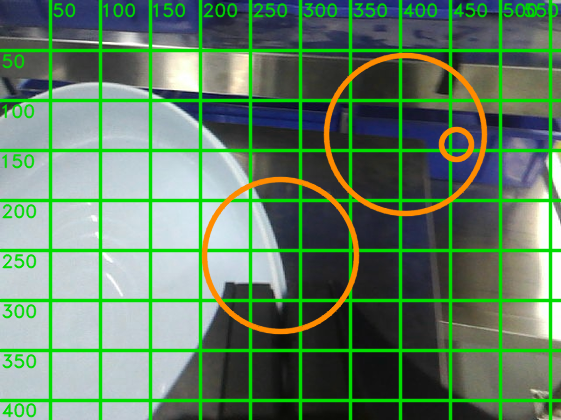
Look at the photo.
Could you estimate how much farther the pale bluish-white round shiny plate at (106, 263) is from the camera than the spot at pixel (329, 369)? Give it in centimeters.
8.8 cm
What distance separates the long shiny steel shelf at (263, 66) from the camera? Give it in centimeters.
51.6 cm
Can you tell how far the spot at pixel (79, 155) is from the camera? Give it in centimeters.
17.7 cm
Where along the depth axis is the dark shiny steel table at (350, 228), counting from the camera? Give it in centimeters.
44.1 cm
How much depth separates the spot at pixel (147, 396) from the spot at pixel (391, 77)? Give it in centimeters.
33.9 cm
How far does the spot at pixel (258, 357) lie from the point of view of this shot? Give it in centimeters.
8.7 cm
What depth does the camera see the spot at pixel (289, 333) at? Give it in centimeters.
9.4 cm
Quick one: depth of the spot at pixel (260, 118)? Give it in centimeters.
105.7 cm
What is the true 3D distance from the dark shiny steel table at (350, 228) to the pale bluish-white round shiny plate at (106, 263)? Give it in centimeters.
30.4 cm
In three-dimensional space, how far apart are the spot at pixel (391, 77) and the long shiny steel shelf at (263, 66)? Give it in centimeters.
14.8 cm
